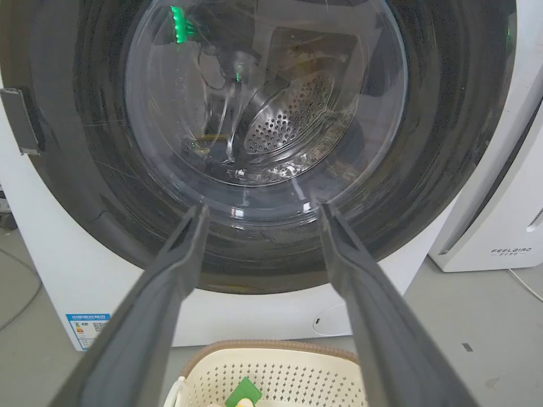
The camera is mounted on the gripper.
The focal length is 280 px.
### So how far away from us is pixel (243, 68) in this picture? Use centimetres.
around 30.4 cm

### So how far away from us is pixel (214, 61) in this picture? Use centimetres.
around 29.5 cm

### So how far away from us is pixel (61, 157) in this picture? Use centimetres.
around 27.0 cm

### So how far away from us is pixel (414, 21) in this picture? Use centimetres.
around 25.7 cm

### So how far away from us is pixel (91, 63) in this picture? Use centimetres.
around 24.4 cm

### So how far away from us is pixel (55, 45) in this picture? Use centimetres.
around 22.3 cm

